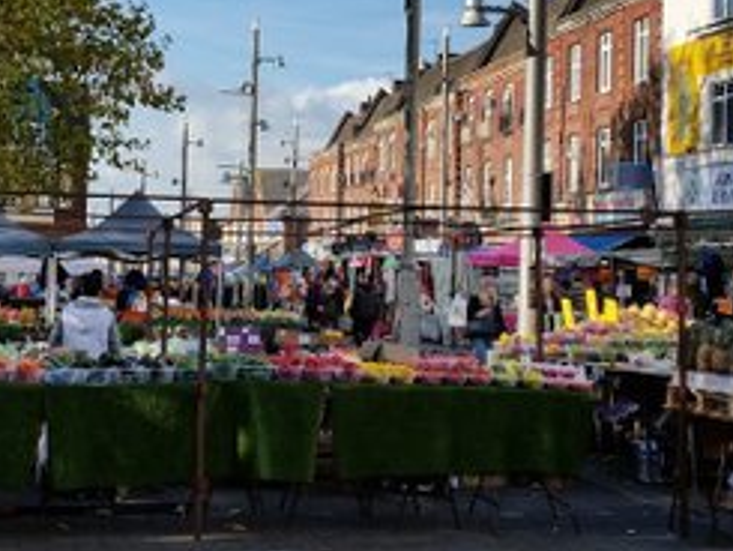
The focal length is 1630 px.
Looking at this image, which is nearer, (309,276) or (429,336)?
(429,336)

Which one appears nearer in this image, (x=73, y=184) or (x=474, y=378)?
(x=474, y=378)

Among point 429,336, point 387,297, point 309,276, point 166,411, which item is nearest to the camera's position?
point 166,411

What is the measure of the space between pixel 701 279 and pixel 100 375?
23.6 m

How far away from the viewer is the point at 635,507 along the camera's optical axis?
45.3 ft

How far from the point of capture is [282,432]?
39.1 feet

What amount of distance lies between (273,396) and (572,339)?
23.8 feet

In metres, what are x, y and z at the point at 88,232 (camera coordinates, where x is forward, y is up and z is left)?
(23.44, 0.63, 3.99)

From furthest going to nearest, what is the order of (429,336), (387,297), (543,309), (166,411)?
(387,297) → (429,336) → (543,309) → (166,411)

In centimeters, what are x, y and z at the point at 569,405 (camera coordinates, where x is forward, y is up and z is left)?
(1250, -99, -155)

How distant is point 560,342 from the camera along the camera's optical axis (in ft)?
59.8

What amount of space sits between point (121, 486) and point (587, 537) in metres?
3.42

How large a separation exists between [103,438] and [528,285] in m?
7.85

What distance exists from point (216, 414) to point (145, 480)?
0.69 metres

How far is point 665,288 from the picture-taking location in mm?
38912

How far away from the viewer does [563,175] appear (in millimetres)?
52411

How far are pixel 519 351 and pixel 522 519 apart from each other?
420 centimetres

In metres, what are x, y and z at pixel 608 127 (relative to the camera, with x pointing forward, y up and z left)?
(48.35, 4.42, -7.24)

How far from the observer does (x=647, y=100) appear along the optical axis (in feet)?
149

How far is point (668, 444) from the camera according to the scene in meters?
15.0

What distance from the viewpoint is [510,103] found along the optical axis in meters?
63.2

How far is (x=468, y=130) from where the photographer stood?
69.8 metres

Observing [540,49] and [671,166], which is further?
[671,166]
